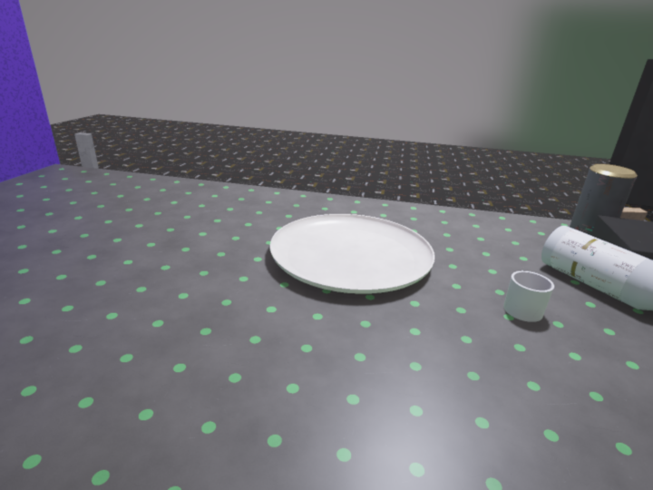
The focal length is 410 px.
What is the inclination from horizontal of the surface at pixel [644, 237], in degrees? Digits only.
0
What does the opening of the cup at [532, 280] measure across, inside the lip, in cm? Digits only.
4
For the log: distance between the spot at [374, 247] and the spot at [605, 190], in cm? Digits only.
38
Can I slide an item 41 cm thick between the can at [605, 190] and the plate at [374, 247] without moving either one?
no
